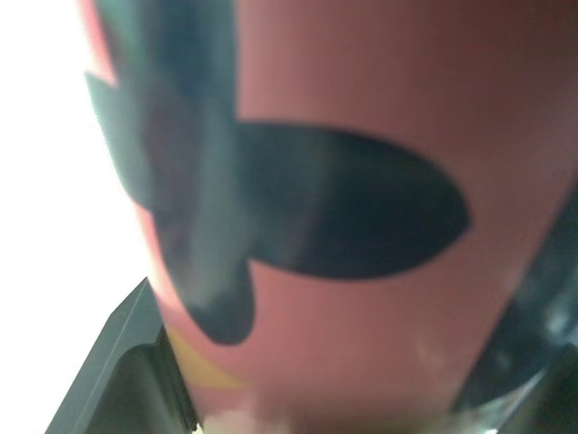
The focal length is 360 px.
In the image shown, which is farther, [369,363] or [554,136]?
[369,363]

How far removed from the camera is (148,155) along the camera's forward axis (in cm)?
6.3

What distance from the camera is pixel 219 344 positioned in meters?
0.081

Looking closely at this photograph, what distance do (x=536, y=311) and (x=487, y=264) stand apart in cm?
2.1

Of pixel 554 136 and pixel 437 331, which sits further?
pixel 437 331

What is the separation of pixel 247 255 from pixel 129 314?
3.1 cm

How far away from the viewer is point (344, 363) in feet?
0.251

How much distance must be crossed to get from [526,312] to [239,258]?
58mm

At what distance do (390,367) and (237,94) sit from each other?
0.209ft

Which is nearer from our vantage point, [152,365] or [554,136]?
[554,136]

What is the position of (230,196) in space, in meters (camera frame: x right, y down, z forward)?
(-0.010, -0.003, 0.061)

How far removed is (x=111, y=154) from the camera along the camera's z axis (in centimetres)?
6.9

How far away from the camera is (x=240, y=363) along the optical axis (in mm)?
83

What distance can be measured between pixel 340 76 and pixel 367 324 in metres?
0.046

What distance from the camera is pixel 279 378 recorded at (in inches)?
3.30

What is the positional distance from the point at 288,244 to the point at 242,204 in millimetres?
11

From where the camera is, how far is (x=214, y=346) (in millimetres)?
82

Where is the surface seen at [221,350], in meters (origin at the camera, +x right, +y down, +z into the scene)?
(-0.016, 0.032, 0.082)

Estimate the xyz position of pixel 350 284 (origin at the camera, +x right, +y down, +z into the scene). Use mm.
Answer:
(11, 13, 65)

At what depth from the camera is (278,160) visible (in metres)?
0.054

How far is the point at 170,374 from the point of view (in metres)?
0.079
